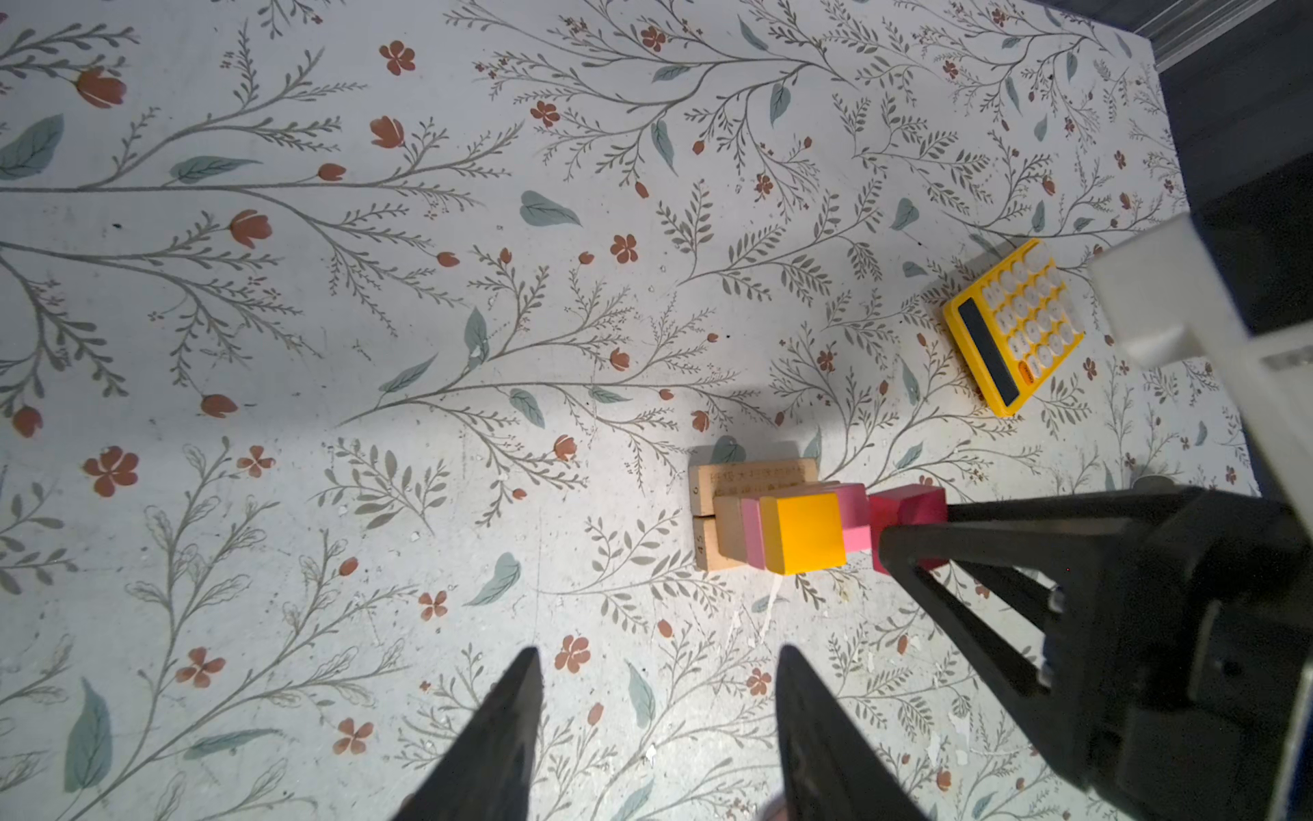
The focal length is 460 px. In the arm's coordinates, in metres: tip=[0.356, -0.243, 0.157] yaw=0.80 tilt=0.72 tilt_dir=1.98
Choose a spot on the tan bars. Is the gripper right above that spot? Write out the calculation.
Tan bars: pixel (753, 473)
Where the gripper would land: (561, 578)
Error right in the image ≈ 0.100 m
Error up in the image ≈ 0.049 m
Image right, in the arm's axes = (cos(yaw), sin(yaw)) = (cos(0.80), sin(0.80)) = (0.697, 0.717)
Image up, in the arm's axes = (-sin(yaw), cos(yaw)) = (-0.717, 0.697)
Move = error right × image right + error up × image up = 0.100 × (0.697, 0.717) + 0.049 × (-0.717, 0.697) = (0.035, 0.106) m
New position = tip + move = (0.356, -0.243) + (0.035, 0.106) = (0.391, -0.137) m
Length of the move = √(0.035² + 0.106²) = 0.112 m
Lined up (within 0.02 m)? 0.112 ≥ 0.02, so no
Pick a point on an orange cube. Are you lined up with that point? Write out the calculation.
Orange cube: pixel (808, 531)
Where the gripper would land: (561, 578)
Error right in the image ≈ 0.090 m
Error up in the image ≈ 0.022 m
Image right, in the arm's axes = (cos(yaw), sin(yaw)) = (cos(0.80), sin(0.80)) = (0.697, 0.717)
Image up, in the arm's axes = (-sin(yaw), cos(yaw)) = (-0.717, 0.697)
Move = error right × image right + error up × image up = 0.090 × (0.697, 0.717) + 0.022 × (-0.717, 0.697) = (0.047, 0.080) m
New position = tip + move = (0.356, -0.243) + (0.047, 0.080) = (0.403, -0.163) m
Length of the move = √(0.047² + 0.080²) = 0.093 m
Lined up (within 0.02 m)? 0.093 ≥ 0.02, so no
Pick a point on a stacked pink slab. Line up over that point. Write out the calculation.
Stacked pink slab: pixel (856, 518)
Where the gripper would land: (561, 578)
Error right in the image ≈ 0.116 m
Error up in the image ≈ 0.027 m
Image right, in the arm's axes = (cos(yaw), sin(yaw)) = (cos(0.80), sin(0.80)) = (0.697, 0.717)
Image up, in the arm's axes = (-sin(yaw), cos(yaw)) = (-0.717, 0.697)
Move = error right × image right + error up × image up = 0.116 × (0.697, 0.717) + 0.027 × (-0.717, 0.697) = (0.061, 0.102) m
New position = tip + move = (0.356, -0.243) + (0.061, 0.102) = (0.417, -0.141) m
Length of the move = √(0.061² + 0.102²) = 0.119 m
Lined up to begin with (within 0.02 m)? 0.119 ≥ 0.02, so no
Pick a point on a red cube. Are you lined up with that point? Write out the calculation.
Red cube: pixel (911, 511)
Where the gripper would land: (561, 578)
Error right in the image ≈ 0.125 m
Error up in the image ≈ 0.029 m
Image right, in the arm's axes = (cos(yaw), sin(yaw)) = (cos(0.80), sin(0.80)) = (0.697, 0.717)
Image up, in the arm's axes = (-sin(yaw), cos(yaw)) = (-0.717, 0.697)
Move = error right × image right + error up × image up = 0.125 × (0.697, 0.717) + 0.029 × (-0.717, 0.697) = (0.066, 0.110) m
New position = tip + move = (0.356, -0.243) + (0.066, 0.110) = (0.422, -0.133) m
Length of the move = √(0.066² + 0.110²) = 0.128 m
Lined up (within 0.02 m)? 0.128 ≥ 0.02, so no
